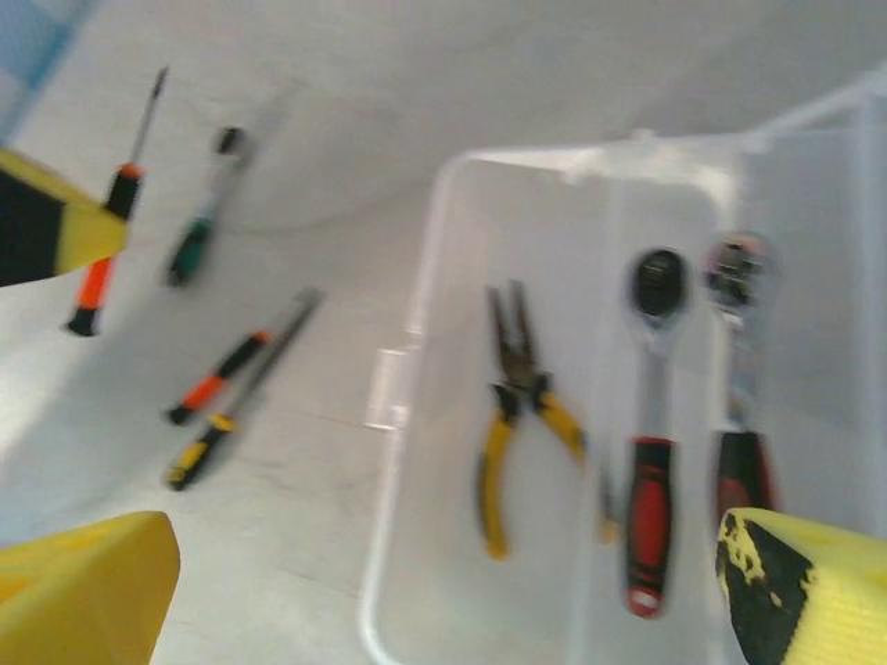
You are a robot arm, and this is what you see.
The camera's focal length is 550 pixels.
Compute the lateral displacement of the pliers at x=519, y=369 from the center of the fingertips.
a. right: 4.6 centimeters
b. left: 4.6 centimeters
a

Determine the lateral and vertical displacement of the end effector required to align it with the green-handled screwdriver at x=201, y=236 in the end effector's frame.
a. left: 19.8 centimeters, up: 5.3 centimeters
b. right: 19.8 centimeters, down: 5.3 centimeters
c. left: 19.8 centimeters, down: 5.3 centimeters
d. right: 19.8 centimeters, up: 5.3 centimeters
c

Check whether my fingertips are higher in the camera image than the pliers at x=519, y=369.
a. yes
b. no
b

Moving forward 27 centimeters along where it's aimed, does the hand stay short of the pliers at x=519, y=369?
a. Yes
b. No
b

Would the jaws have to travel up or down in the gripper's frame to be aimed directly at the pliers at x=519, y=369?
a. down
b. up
a

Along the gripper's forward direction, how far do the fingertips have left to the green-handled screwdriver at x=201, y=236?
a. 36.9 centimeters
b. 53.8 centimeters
a

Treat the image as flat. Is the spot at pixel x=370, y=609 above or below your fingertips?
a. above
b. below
b

